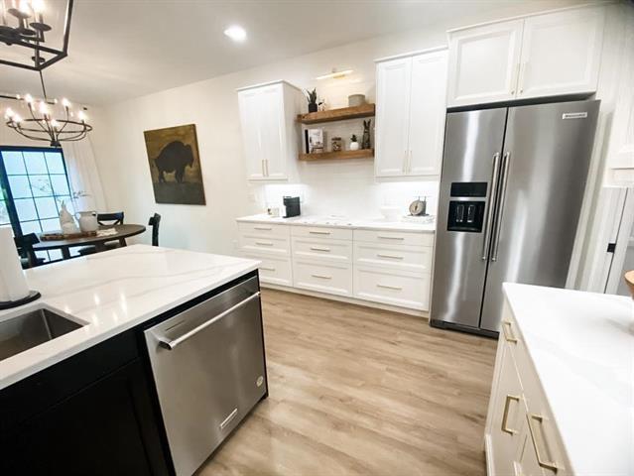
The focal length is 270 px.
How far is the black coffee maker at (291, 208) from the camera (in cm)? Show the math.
Edges: (291, 196), (291, 217)
Real span ≈ 27.6 cm
Apparent span = 217 − 196 = 21 px
Distance from the camera = focal length × real span / apparent span = 270 × 27.6 / 21 = 354.9 cm
